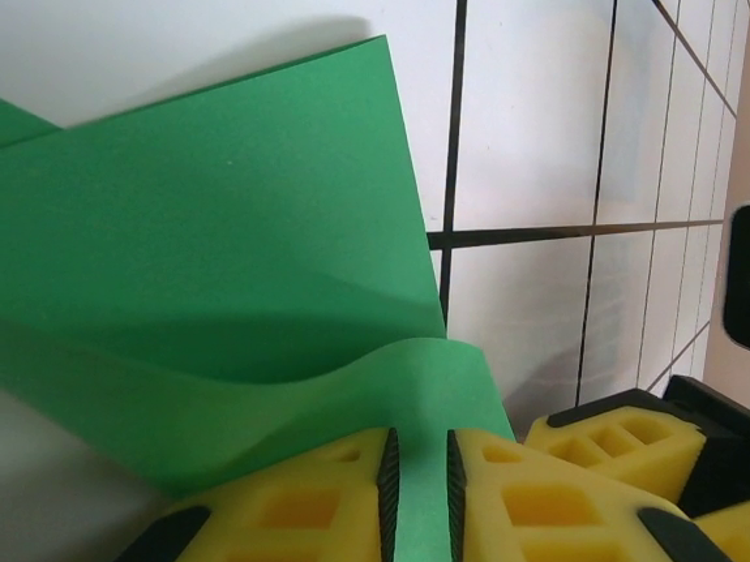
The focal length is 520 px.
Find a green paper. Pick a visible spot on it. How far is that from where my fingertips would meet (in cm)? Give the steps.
Where the fingertips would meet: at (422, 451), depth ≈ 9.4 cm
Green paper: at (227, 231), depth ≈ 6.9 cm
Ahead = object depth - fingertip depth = 6.9 - 9.4 = -2.5 cm
Right of the fingertips ≈ -2.6 cm
Down from the fingertips ≈ -3.9 cm
Distance = √(ahead² + right² + down²) = √((-2.5)² + (-2.6)² + (-3.9)²) = 5.3 cm
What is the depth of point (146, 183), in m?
0.060
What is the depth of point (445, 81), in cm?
10.8
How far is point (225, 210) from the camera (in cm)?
6.8
